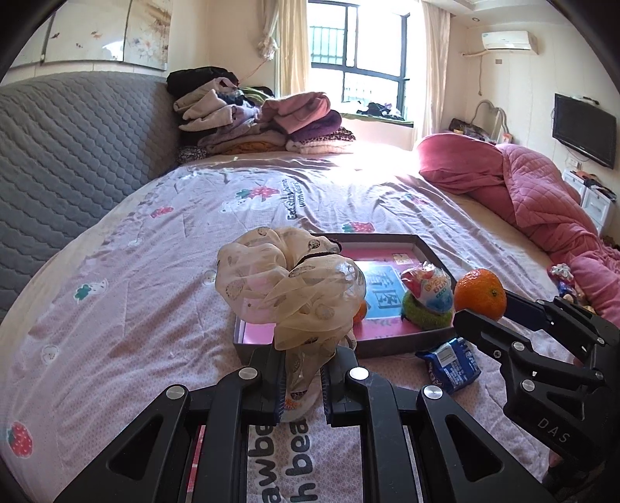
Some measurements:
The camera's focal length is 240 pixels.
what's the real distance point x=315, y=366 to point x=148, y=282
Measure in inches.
Approximately 13.8 inches

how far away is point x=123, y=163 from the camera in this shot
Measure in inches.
Approximately 26.0 inches

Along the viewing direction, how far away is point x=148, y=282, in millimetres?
Approximately 326 millimetres

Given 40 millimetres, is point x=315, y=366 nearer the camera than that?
No

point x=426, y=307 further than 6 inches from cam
Yes

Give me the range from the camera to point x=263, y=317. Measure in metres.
Approximately 0.085 metres

